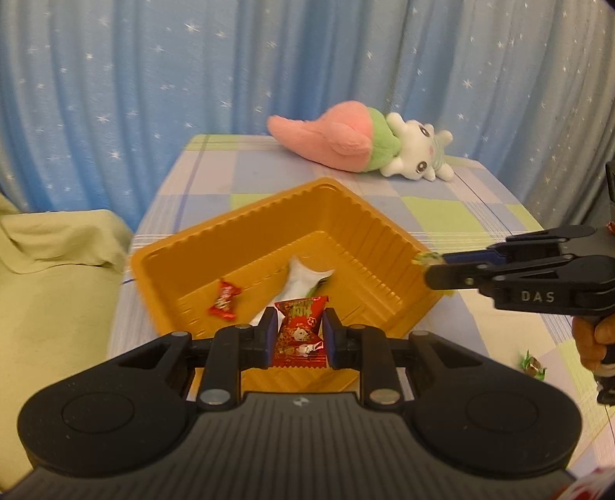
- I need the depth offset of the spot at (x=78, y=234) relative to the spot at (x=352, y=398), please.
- The gap is 56.0 centimeters.
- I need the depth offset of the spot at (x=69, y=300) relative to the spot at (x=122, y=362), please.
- The gap is 53.6 centimeters.
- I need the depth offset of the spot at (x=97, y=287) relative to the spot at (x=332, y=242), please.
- The gap is 27.2 centimeters.
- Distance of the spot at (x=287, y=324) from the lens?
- Depth: 14.8 centimeters.
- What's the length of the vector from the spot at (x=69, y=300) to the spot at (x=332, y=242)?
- They're about 75.4 centimeters apart.
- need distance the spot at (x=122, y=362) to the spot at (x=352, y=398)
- About 6.7 centimeters.
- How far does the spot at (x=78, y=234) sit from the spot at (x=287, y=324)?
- ~78.9 centimeters
